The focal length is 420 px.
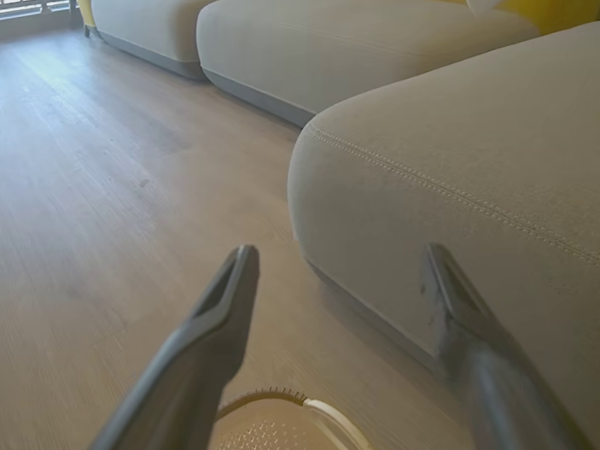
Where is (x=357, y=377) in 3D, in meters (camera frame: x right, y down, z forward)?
(0.087, 0.233, 0.642)

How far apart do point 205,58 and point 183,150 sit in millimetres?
466

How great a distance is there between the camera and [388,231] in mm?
501

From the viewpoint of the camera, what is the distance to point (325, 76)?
110.8 centimetres

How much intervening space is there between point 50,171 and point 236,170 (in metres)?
0.54

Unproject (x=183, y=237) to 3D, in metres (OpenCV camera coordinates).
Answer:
(-0.256, 0.027, 0.965)

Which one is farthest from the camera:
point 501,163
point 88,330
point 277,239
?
point 277,239

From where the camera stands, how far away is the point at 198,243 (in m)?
0.94

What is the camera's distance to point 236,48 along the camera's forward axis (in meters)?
1.38

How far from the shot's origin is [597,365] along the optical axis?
340 millimetres

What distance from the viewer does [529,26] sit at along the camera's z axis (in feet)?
3.38

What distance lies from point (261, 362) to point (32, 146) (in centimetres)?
117.5

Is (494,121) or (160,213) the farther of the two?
(160,213)

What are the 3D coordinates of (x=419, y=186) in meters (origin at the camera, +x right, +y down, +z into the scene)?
(0.132, -0.043, 0.454)

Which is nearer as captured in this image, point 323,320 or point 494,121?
point 494,121

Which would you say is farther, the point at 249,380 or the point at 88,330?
the point at 88,330

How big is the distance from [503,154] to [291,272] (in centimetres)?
50.6

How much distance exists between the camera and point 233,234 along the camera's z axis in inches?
37.75

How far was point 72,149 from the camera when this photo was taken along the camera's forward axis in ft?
4.47

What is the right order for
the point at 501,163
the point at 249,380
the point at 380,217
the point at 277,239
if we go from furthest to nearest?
the point at 277,239, the point at 249,380, the point at 380,217, the point at 501,163

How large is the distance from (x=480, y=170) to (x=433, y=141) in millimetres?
78

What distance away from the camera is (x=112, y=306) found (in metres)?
0.81

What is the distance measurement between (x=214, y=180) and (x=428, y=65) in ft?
2.04
